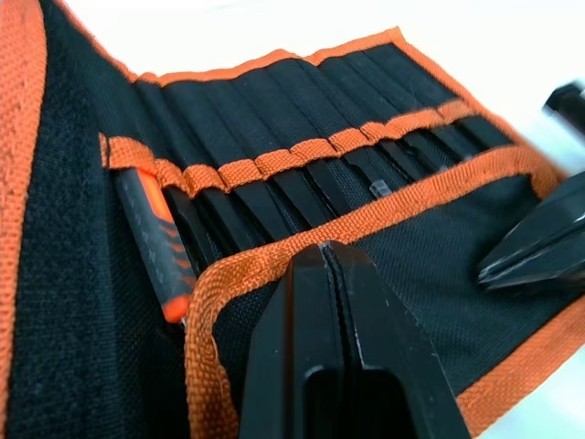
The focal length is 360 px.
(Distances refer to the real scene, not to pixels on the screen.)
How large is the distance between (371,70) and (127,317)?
0.515ft

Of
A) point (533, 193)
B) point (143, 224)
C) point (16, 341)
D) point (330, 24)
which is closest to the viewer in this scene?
point (16, 341)

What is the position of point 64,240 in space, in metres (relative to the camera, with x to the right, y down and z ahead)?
(-0.047, 0.005, 0.074)

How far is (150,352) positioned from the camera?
3.00 inches

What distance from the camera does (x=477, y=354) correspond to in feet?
0.32

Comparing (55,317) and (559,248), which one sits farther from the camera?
(559,248)

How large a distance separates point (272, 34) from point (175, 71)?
6.4cm

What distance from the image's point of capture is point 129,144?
104 mm

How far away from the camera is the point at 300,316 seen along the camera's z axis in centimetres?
6.4

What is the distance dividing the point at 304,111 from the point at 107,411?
0.12m

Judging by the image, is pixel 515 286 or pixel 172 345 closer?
pixel 172 345

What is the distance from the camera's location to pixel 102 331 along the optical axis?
72 mm

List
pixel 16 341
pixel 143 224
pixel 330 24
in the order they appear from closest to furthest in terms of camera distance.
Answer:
1. pixel 16 341
2. pixel 143 224
3. pixel 330 24

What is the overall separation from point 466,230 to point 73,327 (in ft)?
0.37

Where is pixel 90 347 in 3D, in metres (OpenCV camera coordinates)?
(-0.039, 0.025, 0.069)

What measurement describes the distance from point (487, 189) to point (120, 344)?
0.12 metres

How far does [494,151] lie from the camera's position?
141 mm

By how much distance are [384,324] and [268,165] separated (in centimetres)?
7.6

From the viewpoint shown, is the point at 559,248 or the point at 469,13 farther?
the point at 469,13

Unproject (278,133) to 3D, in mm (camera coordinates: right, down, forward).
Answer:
(-5, -32, 138)

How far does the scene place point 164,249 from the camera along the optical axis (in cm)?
9.1

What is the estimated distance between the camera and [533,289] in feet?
0.34

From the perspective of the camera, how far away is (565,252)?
0.337 ft
